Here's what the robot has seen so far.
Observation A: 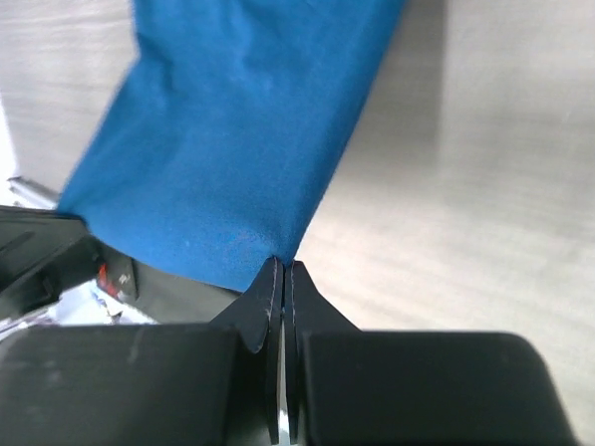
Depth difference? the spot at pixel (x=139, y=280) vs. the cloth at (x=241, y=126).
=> The spot at pixel (x=139, y=280) sits deeper in the scene than the cloth at (x=241, y=126), by 23.2cm.
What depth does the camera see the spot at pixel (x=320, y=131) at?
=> From where the picture was taken, the spot at pixel (x=320, y=131) is about 23.1cm away.
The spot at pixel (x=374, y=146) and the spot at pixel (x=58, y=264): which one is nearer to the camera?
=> When the spot at pixel (x=374, y=146) and the spot at pixel (x=58, y=264) are compared by distance to the camera, the closer is the spot at pixel (x=374, y=146).
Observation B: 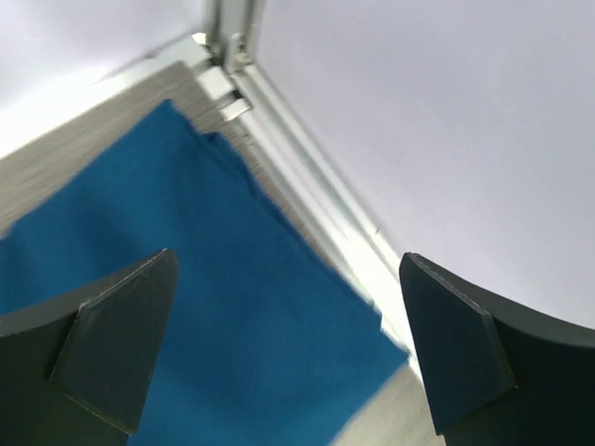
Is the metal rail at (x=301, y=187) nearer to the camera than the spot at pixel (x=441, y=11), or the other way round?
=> Between the spot at pixel (x=441, y=11) and the metal rail at (x=301, y=187), the one more in the foreground is the spot at pixel (x=441, y=11).
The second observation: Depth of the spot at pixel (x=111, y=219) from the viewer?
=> Along the camera's viewing axis, the spot at pixel (x=111, y=219) is 23.1cm out.
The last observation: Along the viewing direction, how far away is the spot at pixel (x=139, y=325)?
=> The spot at pixel (x=139, y=325) is at a depth of 11.7cm.
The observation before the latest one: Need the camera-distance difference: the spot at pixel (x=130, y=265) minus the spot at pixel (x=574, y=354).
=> The depth gap between the spot at pixel (x=574, y=354) and the farther spot at pixel (x=130, y=265) is 27.8cm.
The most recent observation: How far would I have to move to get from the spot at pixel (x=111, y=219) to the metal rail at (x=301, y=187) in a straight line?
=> A straight line from the spot at pixel (x=111, y=219) to the metal rail at (x=301, y=187) would be 12.1cm long.
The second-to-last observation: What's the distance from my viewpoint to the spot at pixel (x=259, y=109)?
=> The camera is separated from the spot at pixel (x=259, y=109) by 26.1cm.
